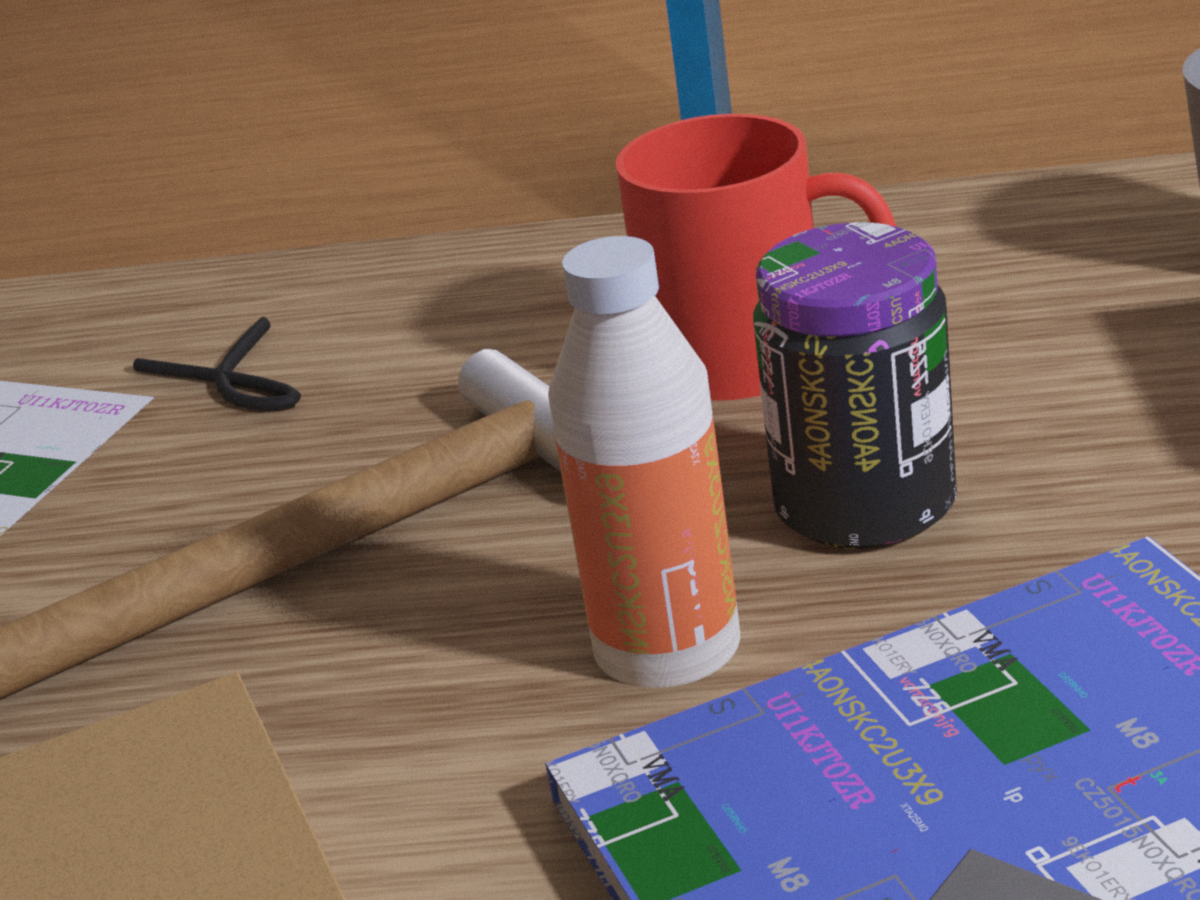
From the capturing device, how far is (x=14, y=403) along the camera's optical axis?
37.91 inches

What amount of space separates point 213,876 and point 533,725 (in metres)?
0.149

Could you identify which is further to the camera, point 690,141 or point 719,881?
point 690,141

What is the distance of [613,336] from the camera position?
646mm

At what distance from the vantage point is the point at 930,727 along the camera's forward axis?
640 mm

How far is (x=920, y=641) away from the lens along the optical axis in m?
0.679

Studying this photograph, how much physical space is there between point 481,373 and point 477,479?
2.52 inches

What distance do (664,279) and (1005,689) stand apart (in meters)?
0.271

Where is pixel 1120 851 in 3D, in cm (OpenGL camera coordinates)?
(15.3, -11.8, -58.2)

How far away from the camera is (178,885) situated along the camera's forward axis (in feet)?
1.905

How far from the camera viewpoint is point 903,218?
3.281ft

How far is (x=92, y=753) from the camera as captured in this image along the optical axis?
64.0 centimetres

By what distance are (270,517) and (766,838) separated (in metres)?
0.275

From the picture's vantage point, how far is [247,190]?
2.929 m

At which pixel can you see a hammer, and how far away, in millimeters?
(292, 528), 790 millimeters

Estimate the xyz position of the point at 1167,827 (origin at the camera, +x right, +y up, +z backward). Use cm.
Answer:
(16.8, -11.2, -58.7)

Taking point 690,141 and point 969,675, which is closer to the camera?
point 969,675

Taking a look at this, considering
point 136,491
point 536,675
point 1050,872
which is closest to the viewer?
point 1050,872
